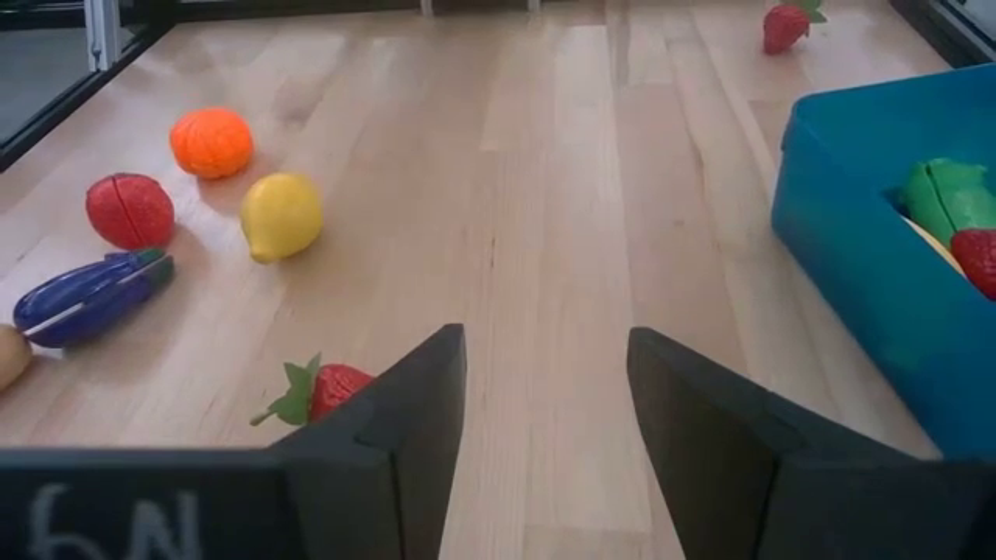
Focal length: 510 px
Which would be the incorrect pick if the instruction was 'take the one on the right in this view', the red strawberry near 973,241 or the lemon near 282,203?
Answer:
the lemon
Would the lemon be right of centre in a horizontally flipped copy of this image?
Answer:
yes
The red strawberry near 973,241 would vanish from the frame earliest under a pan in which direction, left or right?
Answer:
left
